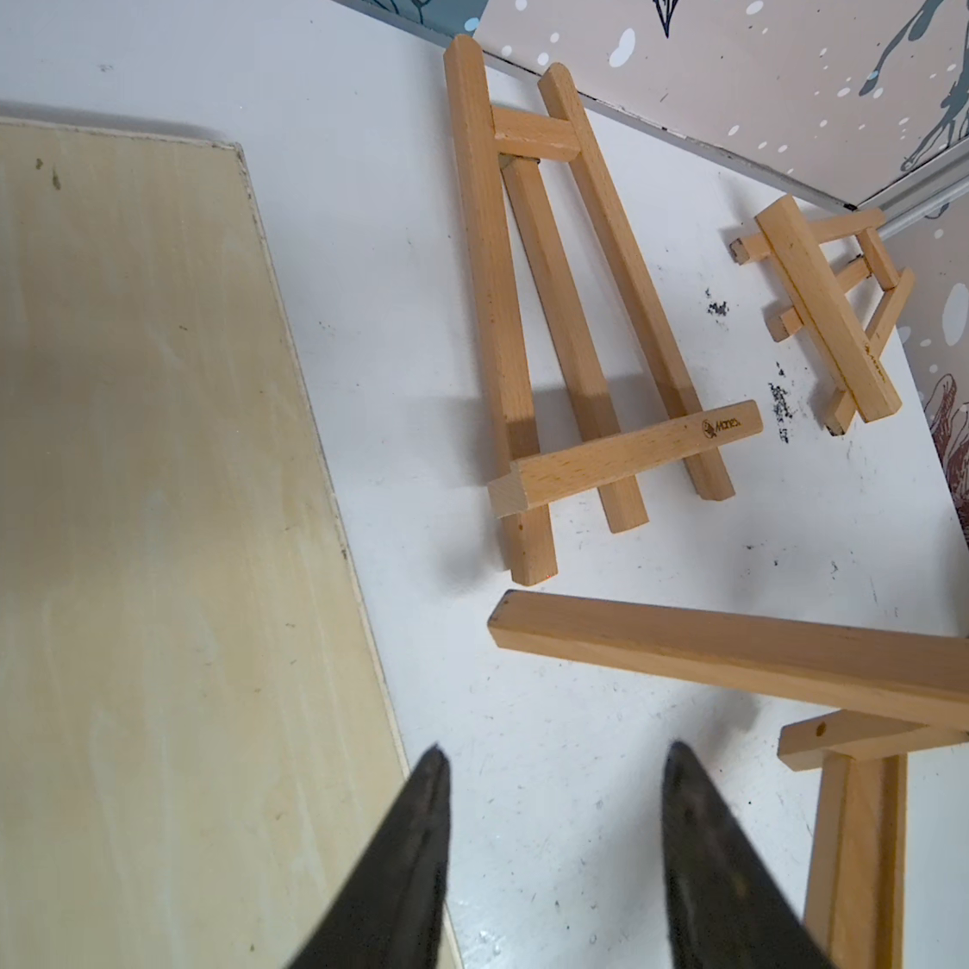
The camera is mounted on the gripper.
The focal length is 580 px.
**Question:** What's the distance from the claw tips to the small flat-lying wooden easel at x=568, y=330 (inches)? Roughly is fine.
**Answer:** 10 inches

